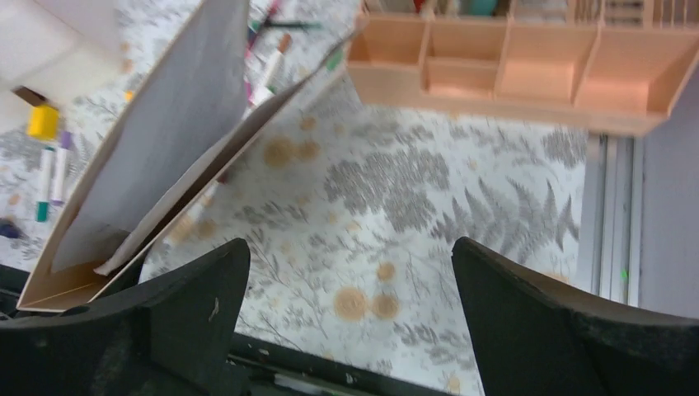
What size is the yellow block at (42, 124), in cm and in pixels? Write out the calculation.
Physical size ~ 5.8 cm
Endpoints: (40, 139), (46, 104)
Size in pixels = sqrt((46 - 40)**2 + (139 - 104)**2) = 36 px
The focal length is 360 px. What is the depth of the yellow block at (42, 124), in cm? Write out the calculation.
Distance = focal length * physical size / size in pixels = 360 * 5.8 / 36 = 58.0 cm
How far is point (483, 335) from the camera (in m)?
0.114
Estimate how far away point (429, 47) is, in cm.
38.5
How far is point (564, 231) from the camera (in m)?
0.380
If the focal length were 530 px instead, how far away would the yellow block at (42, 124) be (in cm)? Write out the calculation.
Distance = focal length * physical size / size in pixels = 530 * 5.8 / 36 = 85.4 cm
